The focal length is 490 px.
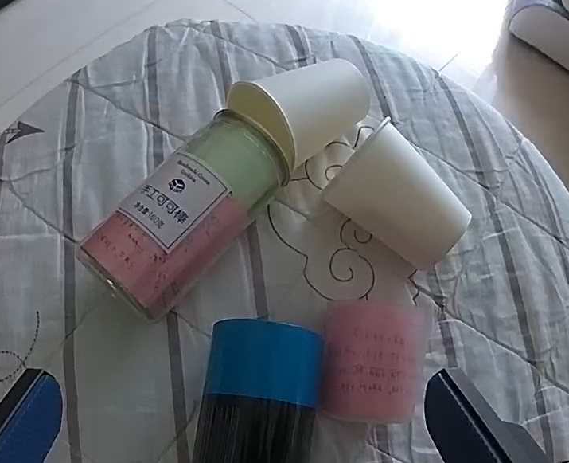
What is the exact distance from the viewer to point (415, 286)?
34.8 centimetres

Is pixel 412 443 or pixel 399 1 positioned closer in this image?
pixel 412 443

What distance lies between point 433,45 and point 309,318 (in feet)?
4.697

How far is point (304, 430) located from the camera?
253 millimetres

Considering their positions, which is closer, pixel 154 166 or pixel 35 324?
pixel 35 324

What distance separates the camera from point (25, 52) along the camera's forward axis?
4.180 ft

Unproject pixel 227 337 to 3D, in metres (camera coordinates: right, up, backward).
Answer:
(-0.031, -0.059, -0.267)

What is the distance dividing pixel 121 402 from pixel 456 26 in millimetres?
1678

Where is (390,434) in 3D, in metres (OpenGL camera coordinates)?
(0.073, -0.135, -0.305)

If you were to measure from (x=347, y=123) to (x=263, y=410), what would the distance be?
0.704 ft

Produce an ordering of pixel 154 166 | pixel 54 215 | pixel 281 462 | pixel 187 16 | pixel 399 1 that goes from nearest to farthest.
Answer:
1. pixel 281 462
2. pixel 54 215
3. pixel 154 166
4. pixel 187 16
5. pixel 399 1

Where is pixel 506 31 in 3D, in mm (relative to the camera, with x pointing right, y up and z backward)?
(845, 742, -1597)

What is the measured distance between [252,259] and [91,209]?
0.123m

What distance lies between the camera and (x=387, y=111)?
0.405 metres

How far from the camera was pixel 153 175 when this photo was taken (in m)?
0.292

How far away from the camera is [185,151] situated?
29.9 cm

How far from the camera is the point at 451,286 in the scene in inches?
13.81

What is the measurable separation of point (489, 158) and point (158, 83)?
290 mm

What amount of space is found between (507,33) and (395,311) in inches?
67.60

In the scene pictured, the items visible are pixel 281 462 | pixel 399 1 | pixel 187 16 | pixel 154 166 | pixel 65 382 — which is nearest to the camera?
pixel 281 462

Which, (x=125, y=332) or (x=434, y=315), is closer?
(x=125, y=332)

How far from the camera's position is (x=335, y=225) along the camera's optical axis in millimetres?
357

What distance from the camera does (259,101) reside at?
315mm
